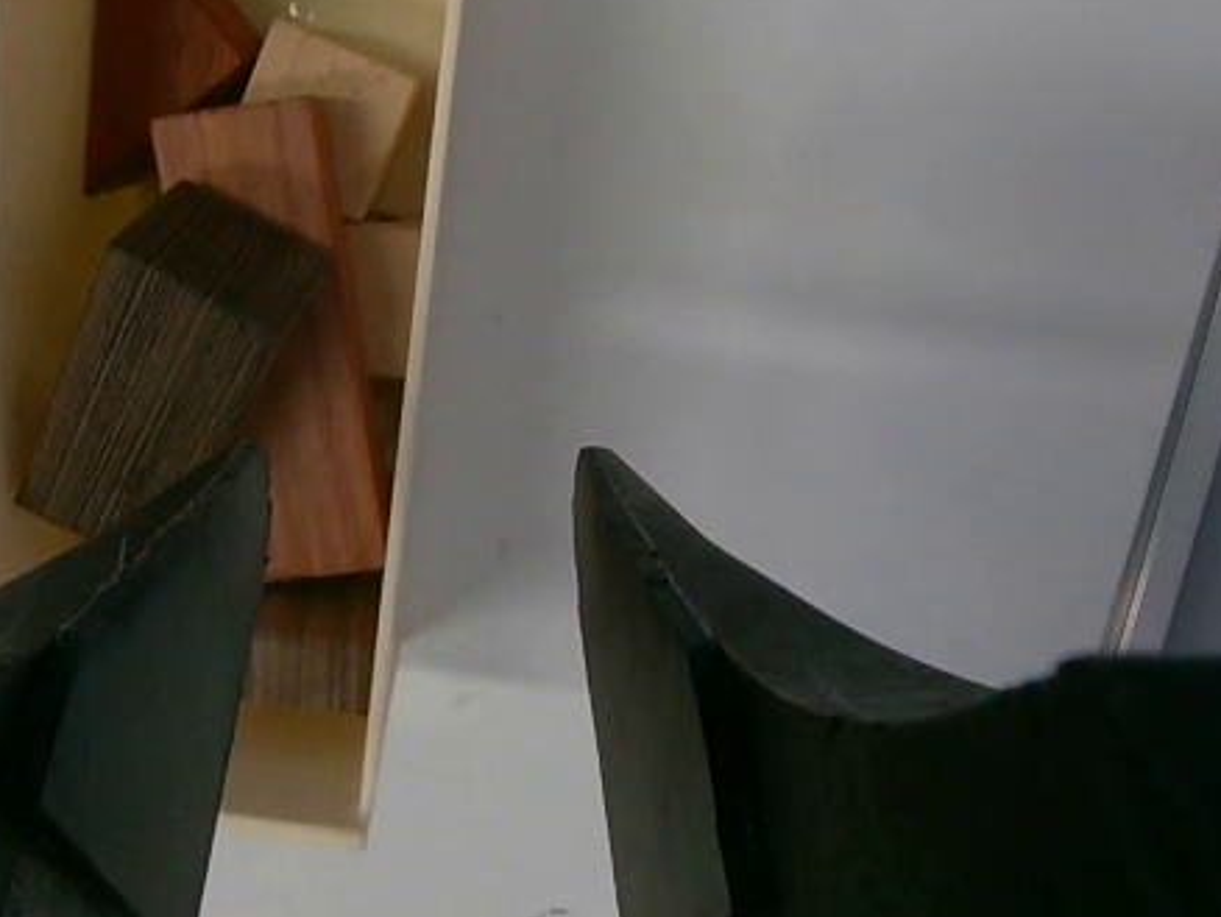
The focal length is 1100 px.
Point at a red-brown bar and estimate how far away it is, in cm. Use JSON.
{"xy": [319, 366], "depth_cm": 20.2}
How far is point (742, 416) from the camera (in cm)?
25.1
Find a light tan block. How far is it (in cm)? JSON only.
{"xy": [333, 110], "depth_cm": 20.7}
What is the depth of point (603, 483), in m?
0.12
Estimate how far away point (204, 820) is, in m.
0.11
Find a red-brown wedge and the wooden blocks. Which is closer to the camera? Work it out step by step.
Red-brown wedge: pixel (143, 18), depth ≈ 20.6 cm
Wooden blocks: pixel (241, 268), depth ≈ 18.0 cm
Depths: 18.0 < 20.6
Answer: wooden blocks
